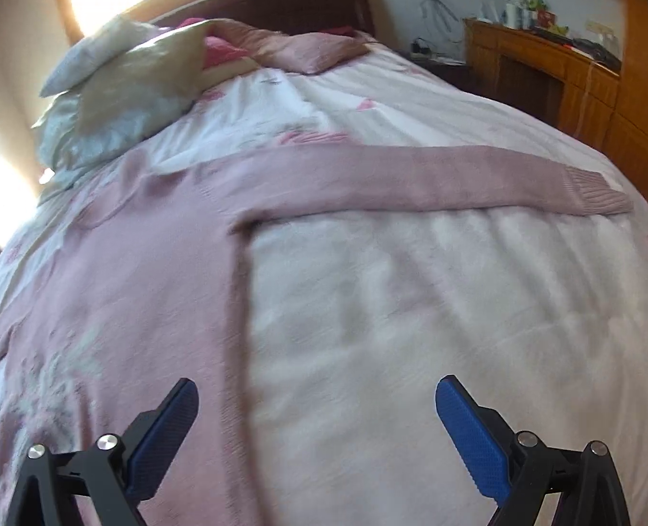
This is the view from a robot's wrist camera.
am i right that the point at (x=444, y=106) is further from camera than the point at (x=270, y=519)
(yes/no)

Yes.

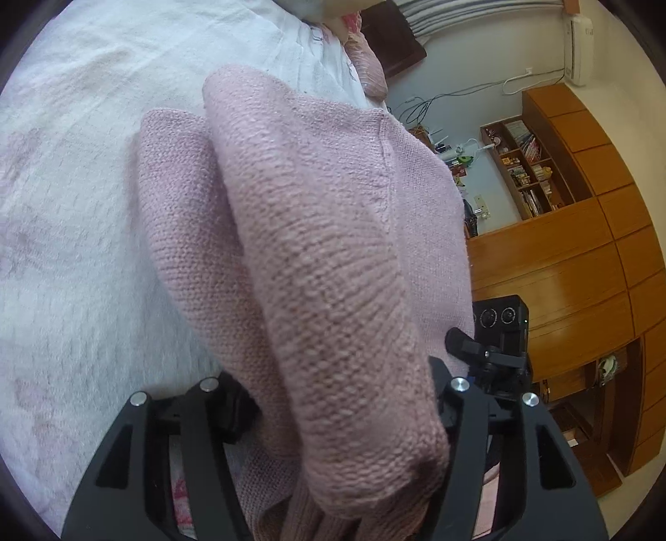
am i right that the point at (x=404, y=89) is further from camera than the point at (x=245, y=393)
(yes/no)

Yes.

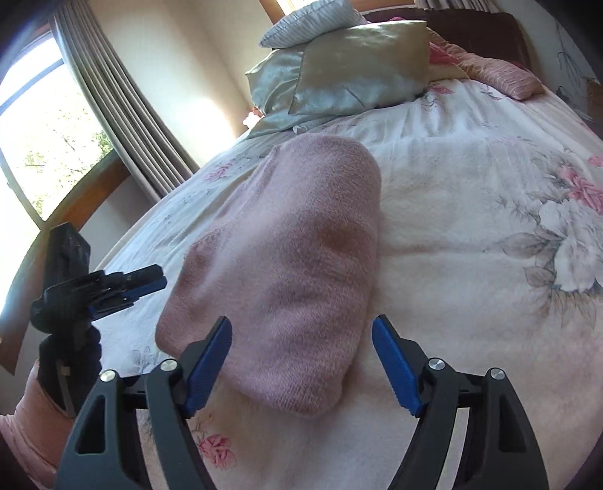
am i right that the point at (x=130, y=353) is further from camera than the point at (x=157, y=97)
(yes/no)

No.

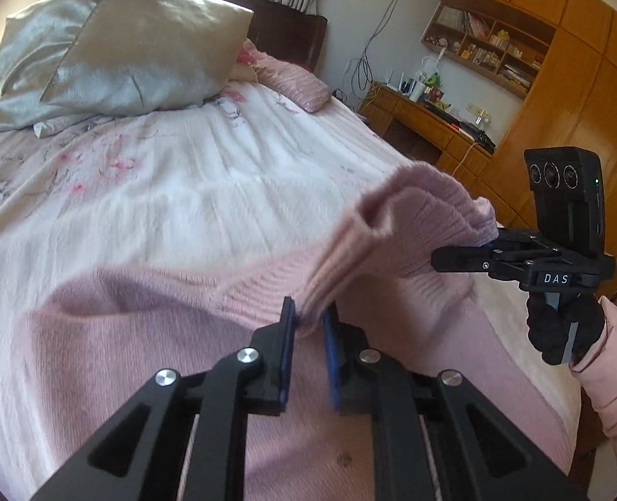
am i right that the sweater seen at (x=144, y=325) is further from camera than the flowered bedspread seen at (x=170, y=182)
(yes/no)

No.

